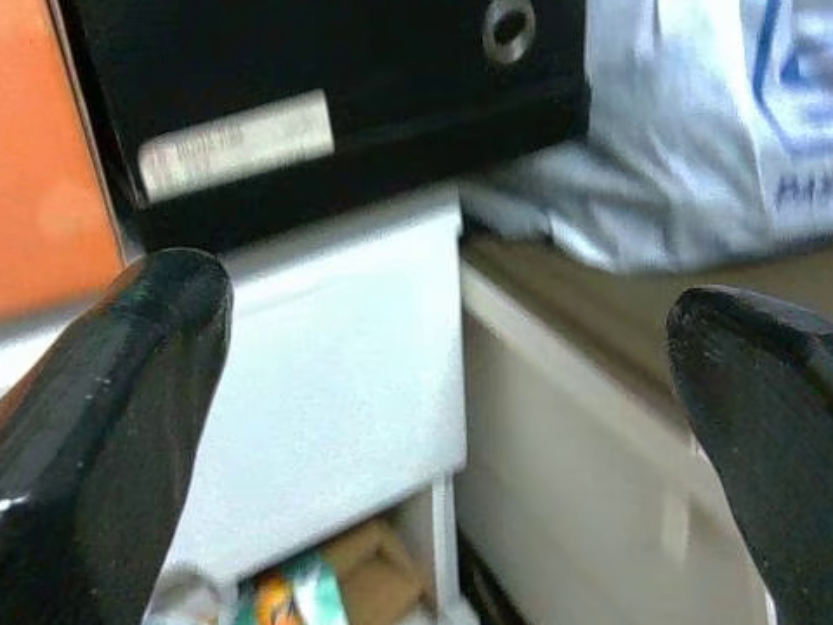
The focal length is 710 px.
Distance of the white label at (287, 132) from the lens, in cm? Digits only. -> 27
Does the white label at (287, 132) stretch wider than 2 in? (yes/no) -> No
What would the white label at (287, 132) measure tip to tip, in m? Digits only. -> 0.07
